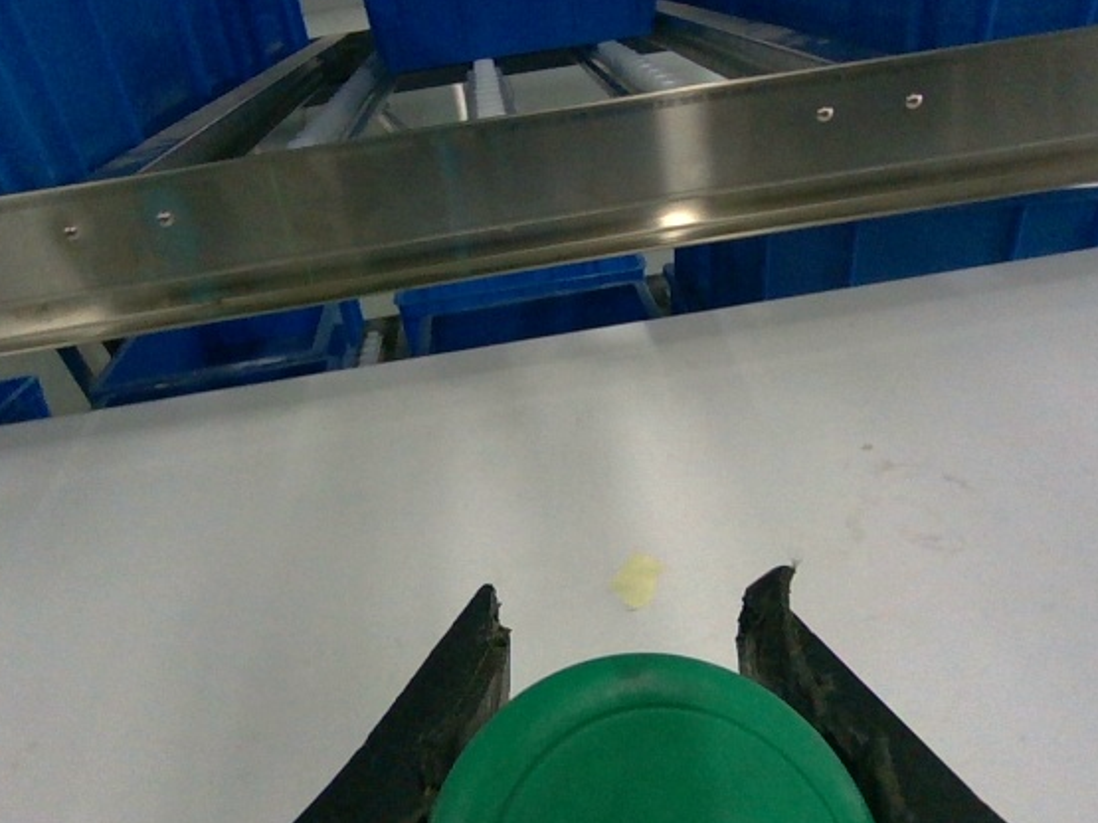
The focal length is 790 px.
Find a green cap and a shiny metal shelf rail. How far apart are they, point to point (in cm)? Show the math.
Green cap: at (643, 772), depth ≈ 6.5 cm
Shiny metal shelf rail: at (972, 123), depth ≈ 45.3 cm
Offset across the image ≈ 31.5 cm
Depth offset = 45.3 − 6.5 = 38.8 cm
Total distance = √(offset across the image² + depth offset²) = √(31.5² + 38.8²) = 50.0 cm
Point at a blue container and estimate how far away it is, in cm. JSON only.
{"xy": [450, 0], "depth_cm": 81.9}
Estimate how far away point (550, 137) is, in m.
0.444
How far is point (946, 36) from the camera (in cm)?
45.4
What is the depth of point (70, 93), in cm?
52.7
